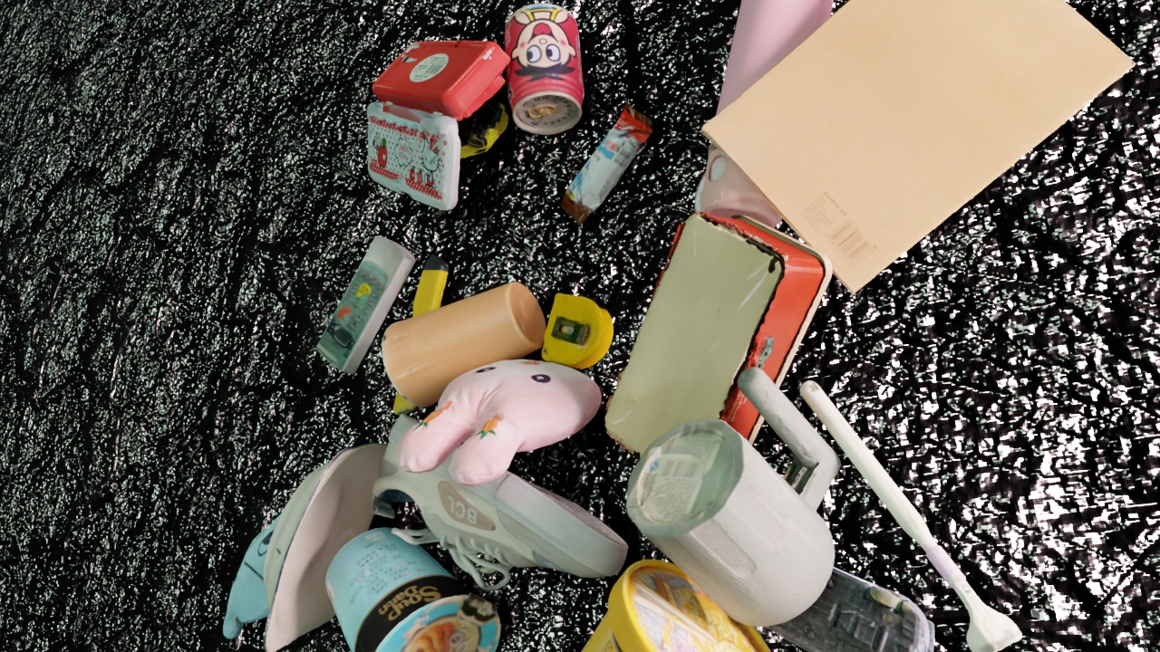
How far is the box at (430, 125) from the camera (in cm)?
77.5
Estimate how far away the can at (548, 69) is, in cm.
72.8
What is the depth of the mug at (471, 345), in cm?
69.7
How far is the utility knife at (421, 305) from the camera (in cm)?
76.9
